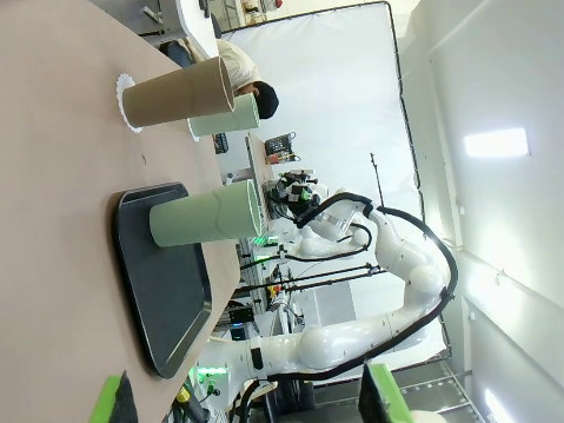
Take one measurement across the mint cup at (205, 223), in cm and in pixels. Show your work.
Real span: about 7.0 cm
Endpoints: (201, 193), (208, 241)
Span in the image = sqrt((208 - 201)^2 + (241 - 193)^2) = 49 px
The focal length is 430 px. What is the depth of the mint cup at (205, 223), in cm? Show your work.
Depth = focal length * real span / span in the image = 430 * 7.0 / 49 = 61.4 cm
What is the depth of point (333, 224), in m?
1.318
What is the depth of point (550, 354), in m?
2.400
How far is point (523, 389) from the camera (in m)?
2.832
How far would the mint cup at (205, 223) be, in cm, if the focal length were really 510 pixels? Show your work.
Depth = focal length * real span / span in the image = 510 * 7.0 / 49 = 72.9 cm
